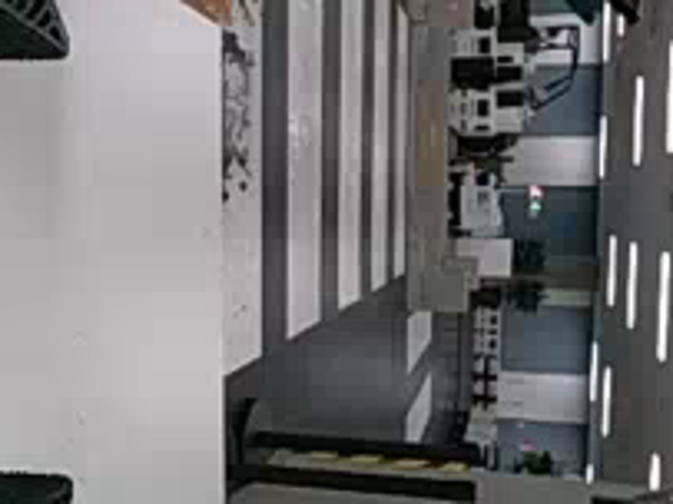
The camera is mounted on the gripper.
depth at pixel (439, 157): 7.4 m
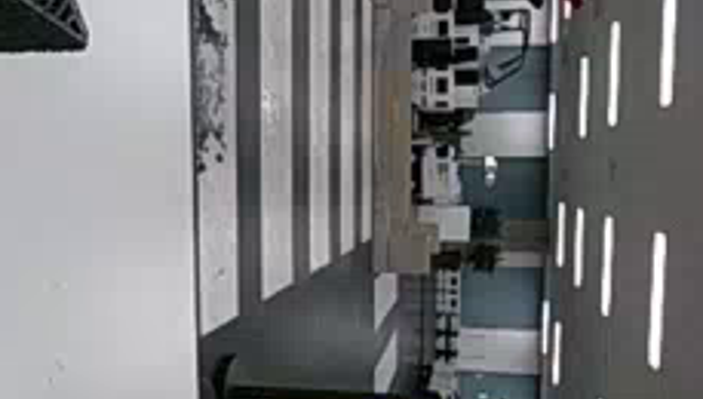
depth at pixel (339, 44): 4.9 m
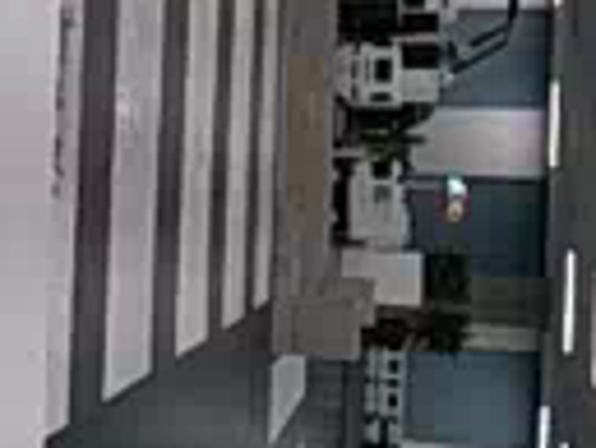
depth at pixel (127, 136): 3.3 m
